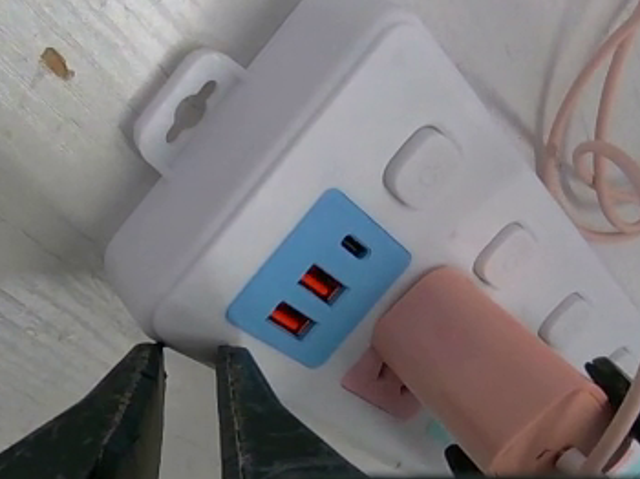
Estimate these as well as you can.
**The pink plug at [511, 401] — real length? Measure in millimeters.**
45 millimeters

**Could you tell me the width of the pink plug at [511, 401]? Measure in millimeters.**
25 millimeters

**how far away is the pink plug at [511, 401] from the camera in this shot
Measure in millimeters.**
137 millimeters

